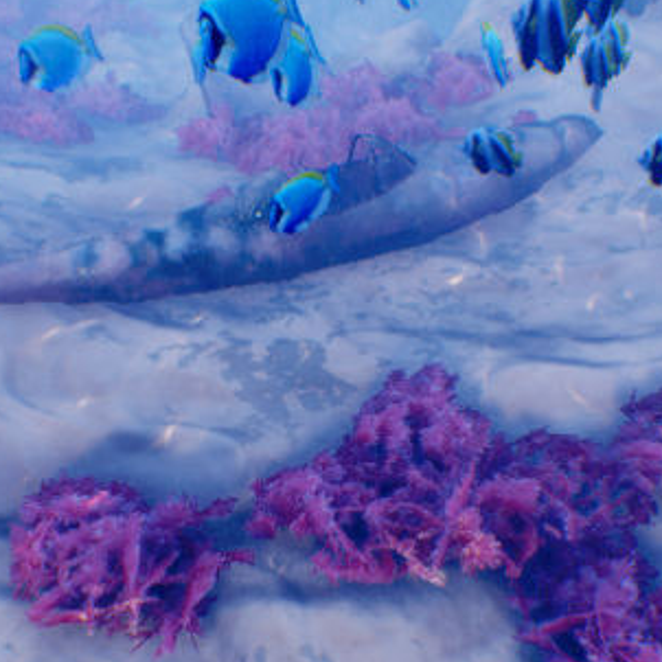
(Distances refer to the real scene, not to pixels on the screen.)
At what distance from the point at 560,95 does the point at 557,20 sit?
5.76 meters

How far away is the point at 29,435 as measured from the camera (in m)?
5.51

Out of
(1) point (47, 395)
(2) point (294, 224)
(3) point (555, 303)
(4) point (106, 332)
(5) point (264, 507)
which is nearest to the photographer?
(2) point (294, 224)

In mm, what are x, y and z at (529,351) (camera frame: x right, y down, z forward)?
(1943, 252, 7116)

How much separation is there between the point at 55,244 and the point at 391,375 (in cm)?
420

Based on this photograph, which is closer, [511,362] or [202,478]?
[202,478]

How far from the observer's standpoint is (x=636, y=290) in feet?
25.1

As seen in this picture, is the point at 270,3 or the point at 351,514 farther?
the point at 351,514

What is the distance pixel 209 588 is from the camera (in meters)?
4.80

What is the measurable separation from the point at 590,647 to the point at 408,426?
212 cm

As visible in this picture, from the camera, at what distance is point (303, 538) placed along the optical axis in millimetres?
5185

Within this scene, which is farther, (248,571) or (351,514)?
(351,514)

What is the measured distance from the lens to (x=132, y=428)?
5807mm

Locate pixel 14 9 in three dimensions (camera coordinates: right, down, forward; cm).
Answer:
(-646, -639, 1462)

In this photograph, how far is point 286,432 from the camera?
5992 millimetres

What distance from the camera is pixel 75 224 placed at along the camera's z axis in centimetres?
830

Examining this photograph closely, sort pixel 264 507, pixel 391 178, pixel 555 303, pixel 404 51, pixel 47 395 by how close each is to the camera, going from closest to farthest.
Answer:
pixel 264 507 → pixel 47 395 → pixel 555 303 → pixel 391 178 → pixel 404 51

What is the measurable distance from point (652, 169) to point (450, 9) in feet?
54.7

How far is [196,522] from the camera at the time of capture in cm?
492

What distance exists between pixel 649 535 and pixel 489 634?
62.5 inches

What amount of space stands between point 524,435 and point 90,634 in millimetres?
3907

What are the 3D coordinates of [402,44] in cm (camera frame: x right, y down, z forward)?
(115, -475, 1263)

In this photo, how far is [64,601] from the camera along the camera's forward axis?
439 centimetres
